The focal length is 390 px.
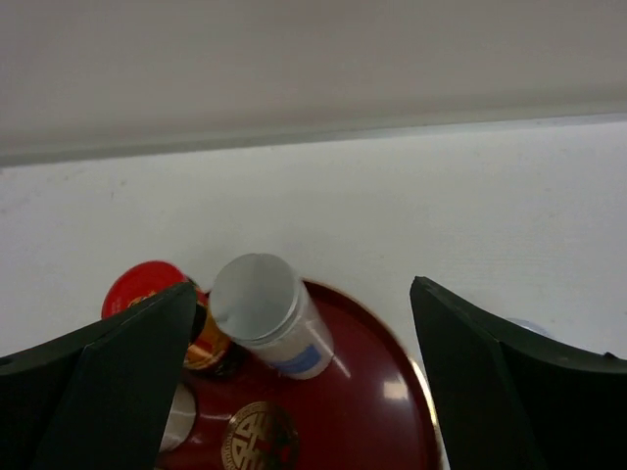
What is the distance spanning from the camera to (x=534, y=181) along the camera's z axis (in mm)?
408

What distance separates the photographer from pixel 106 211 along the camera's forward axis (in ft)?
1.66

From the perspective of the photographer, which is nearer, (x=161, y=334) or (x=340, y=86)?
(x=161, y=334)

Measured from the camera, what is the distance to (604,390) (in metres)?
0.05

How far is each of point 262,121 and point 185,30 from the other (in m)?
0.15

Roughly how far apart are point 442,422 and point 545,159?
40.0 centimetres

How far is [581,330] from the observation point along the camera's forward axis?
0.33m

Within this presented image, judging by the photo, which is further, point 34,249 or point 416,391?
point 34,249

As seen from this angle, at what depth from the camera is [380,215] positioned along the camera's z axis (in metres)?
0.42

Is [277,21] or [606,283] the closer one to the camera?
[606,283]

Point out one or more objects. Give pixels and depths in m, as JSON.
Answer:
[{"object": "grey-lidded bottle", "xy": [263, 310], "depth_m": 0.231}]

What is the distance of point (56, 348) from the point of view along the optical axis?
8.3cm

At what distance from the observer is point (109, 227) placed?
0.49 m

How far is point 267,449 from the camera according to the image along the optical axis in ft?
1.08

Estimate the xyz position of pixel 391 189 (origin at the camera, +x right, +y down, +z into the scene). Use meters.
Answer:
(0.087, -0.056, 0.438)

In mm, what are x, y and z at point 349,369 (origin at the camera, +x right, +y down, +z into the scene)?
(31, 119, 349)

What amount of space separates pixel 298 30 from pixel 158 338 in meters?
0.38

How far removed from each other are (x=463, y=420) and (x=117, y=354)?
8.6 centimetres
